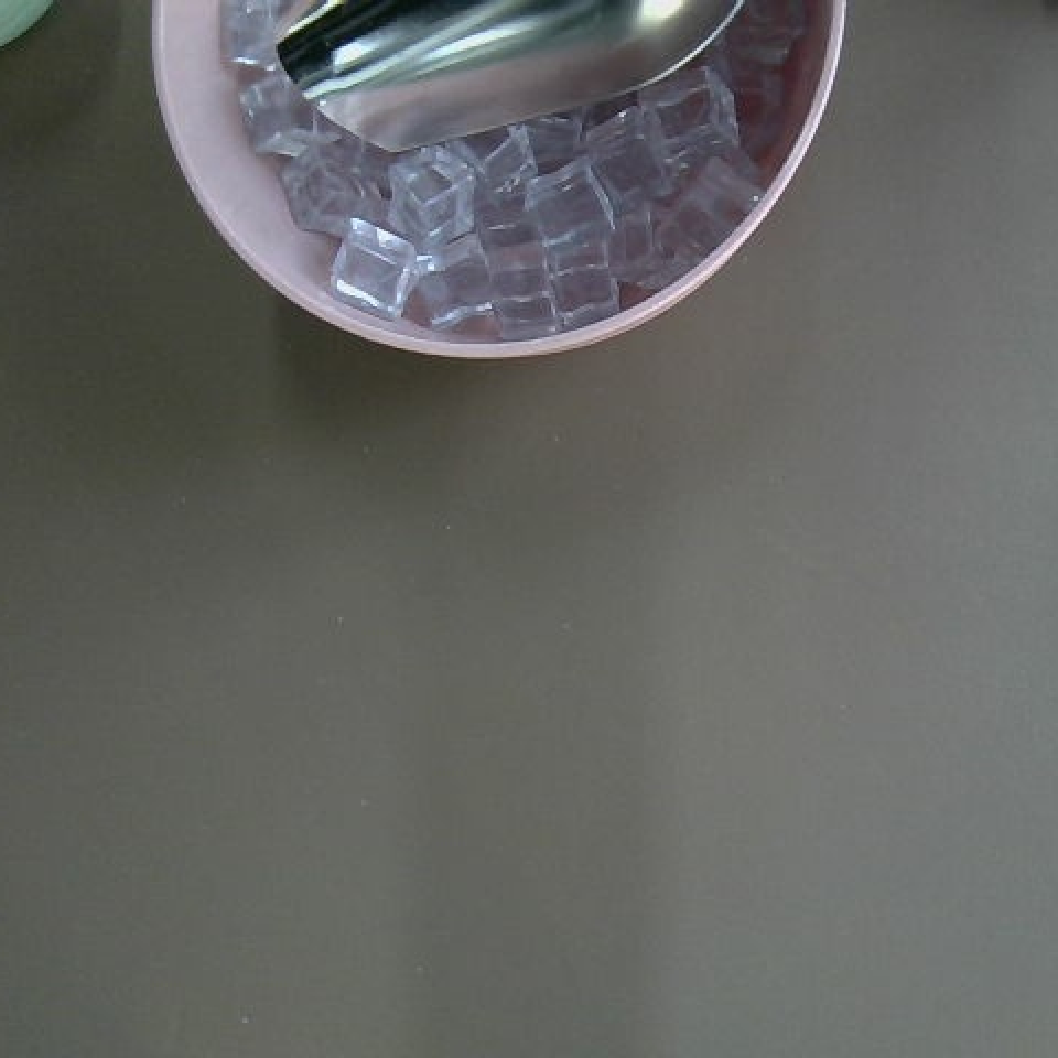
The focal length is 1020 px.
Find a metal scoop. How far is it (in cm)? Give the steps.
Location: (490, 58)
Opposite edges: (289, 76), (666, 76)
Apparent size = 666 - 289 = 377 px
Actual size ~ 12.3 cm
Depth = focal length * actual size / apparent size = 1020 * 12.3 / 377 = 33.3 cm
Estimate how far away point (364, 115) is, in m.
0.329
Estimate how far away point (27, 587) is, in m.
0.403
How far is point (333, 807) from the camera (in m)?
0.390
